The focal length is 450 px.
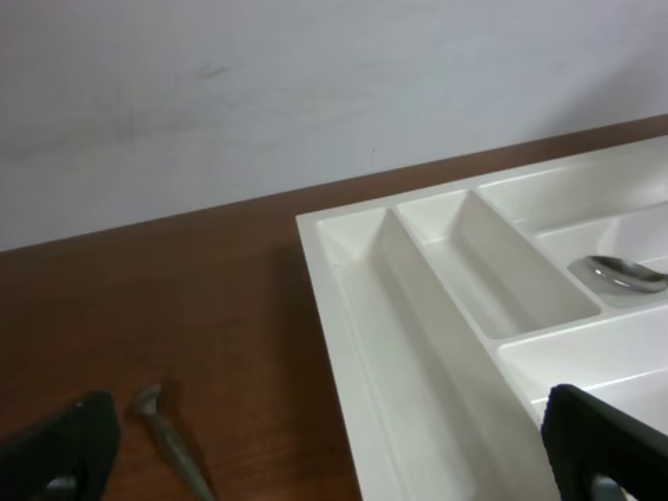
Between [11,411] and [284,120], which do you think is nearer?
[11,411]

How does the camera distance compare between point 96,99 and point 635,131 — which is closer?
point 96,99

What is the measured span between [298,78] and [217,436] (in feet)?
1.393

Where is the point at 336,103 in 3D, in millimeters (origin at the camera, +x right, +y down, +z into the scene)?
(3, -188, 579)

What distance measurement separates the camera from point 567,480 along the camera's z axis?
0.087 metres

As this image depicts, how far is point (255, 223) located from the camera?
1.810 ft

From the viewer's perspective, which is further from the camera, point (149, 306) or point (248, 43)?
point (248, 43)

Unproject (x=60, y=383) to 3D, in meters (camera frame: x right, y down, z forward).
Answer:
(-0.221, 0.108, 0.362)

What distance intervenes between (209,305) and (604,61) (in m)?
0.607

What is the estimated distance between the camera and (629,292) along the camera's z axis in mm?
355

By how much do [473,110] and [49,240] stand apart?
590 mm

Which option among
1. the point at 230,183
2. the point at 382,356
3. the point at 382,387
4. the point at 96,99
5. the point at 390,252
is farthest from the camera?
the point at 230,183

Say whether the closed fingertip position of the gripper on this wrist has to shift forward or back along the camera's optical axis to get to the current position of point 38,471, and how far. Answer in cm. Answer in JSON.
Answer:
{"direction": "back", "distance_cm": 2.5}

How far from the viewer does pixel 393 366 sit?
1.073 ft

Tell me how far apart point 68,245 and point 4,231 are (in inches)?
3.25

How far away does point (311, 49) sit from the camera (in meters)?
0.545

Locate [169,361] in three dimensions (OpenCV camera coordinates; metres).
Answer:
(-0.135, 0.090, 0.368)

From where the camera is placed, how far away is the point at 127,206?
0.588 m

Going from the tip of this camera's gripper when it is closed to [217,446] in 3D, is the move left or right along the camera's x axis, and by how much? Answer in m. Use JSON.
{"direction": "left", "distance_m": 0.075}

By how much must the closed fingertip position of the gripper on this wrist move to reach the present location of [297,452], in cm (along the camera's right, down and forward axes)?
(-2.2, 9.2, 18.5)

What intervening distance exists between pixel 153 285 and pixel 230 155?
206 mm

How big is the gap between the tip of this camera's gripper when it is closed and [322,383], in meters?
0.238

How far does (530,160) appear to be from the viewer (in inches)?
23.30

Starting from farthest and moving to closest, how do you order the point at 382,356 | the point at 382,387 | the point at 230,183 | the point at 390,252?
the point at 230,183
the point at 390,252
the point at 382,356
the point at 382,387

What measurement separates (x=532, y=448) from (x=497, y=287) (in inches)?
6.97

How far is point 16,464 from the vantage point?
0.066 m

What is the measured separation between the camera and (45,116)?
521 mm
